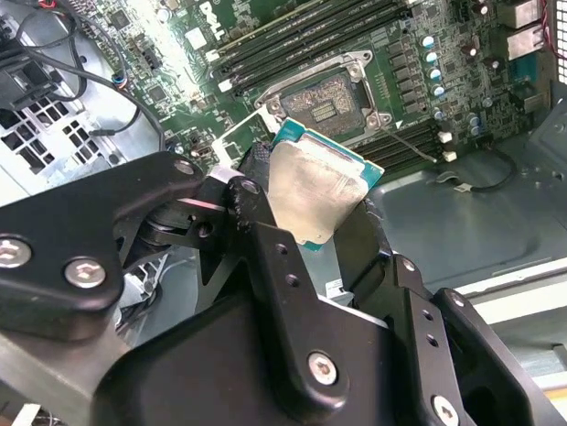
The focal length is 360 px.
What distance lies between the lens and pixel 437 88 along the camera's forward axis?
0.288 meters

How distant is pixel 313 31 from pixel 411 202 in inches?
6.44

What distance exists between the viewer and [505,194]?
27.7cm

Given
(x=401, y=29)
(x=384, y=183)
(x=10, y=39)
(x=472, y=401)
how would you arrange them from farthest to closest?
(x=384, y=183), (x=401, y=29), (x=10, y=39), (x=472, y=401)

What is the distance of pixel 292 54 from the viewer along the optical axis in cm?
28.1

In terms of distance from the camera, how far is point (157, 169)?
0.098 meters

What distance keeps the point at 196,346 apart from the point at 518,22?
0.292m

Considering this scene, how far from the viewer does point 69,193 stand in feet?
0.248

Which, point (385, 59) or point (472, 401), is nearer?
point (472, 401)

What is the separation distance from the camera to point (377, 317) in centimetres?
10.4

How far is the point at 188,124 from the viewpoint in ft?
1.048

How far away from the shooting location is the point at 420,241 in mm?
280

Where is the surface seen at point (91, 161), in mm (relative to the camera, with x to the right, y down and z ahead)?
(-173, -46, 326)

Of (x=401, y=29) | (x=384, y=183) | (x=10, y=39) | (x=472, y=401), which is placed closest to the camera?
(x=472, y=401)

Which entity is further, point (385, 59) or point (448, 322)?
point (385, 59)

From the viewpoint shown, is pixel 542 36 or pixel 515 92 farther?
pixel 515 92

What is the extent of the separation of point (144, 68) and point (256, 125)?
0.330 ft

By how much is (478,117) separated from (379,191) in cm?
10.5

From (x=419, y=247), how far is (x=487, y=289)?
6.3cm

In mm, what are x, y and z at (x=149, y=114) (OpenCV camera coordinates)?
(-113, -83, 307)

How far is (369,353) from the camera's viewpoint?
0.081 m

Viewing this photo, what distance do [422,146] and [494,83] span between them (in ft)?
0.238

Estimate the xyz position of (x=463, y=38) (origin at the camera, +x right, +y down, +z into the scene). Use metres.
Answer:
(0.137, -0.133, 0.273)
